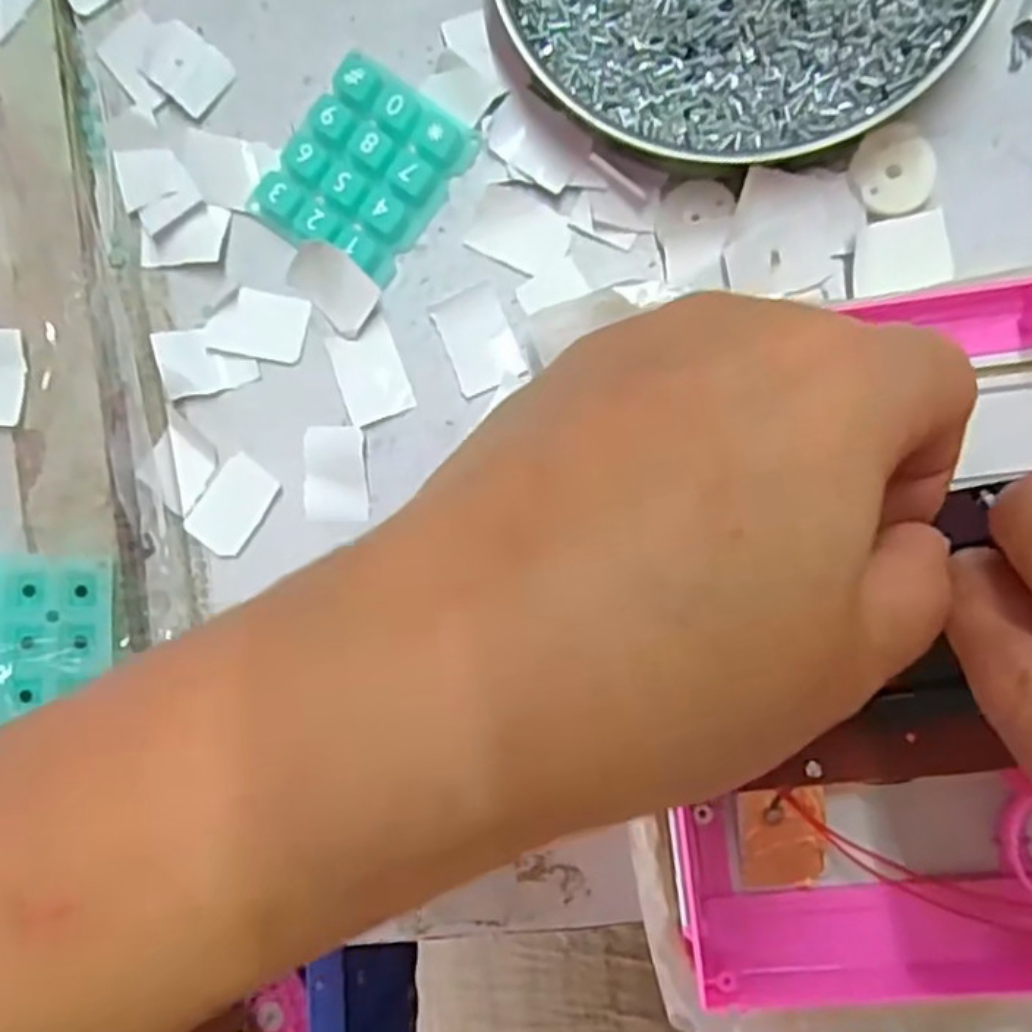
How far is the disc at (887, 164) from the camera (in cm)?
24.6
